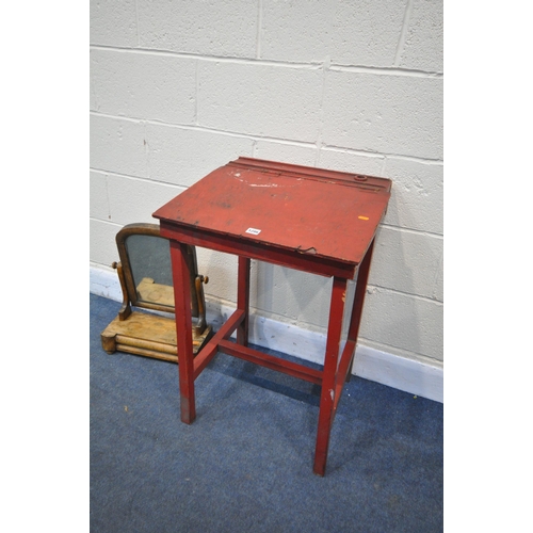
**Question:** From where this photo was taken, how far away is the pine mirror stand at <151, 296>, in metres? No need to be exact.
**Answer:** approx. 2.26 metres

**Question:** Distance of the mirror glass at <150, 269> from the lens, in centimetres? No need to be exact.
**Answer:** approx. 222 centimetres

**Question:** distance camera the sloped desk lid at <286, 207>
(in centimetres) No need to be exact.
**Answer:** approx. 168 centimetres

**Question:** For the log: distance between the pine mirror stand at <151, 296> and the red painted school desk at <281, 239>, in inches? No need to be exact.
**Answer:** approx. 34 inches

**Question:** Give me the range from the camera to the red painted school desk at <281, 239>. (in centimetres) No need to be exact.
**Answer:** approx. 156 centimetres

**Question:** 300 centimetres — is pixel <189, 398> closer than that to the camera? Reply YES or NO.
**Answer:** YES

